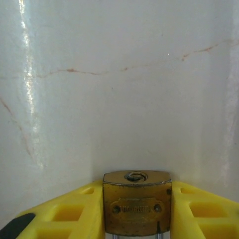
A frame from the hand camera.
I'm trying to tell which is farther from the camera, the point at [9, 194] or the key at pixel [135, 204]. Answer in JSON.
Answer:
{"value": "point at [9, 194]"}
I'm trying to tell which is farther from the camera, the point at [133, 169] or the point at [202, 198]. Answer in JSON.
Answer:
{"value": "point at [133, 169]"}
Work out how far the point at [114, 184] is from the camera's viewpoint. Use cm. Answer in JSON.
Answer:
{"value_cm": 8.1}
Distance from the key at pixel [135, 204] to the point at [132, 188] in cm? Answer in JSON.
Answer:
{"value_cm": 0.7}
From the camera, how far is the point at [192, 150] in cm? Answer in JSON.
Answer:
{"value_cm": 8.7}
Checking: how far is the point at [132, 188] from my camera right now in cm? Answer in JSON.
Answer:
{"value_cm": 7.9}
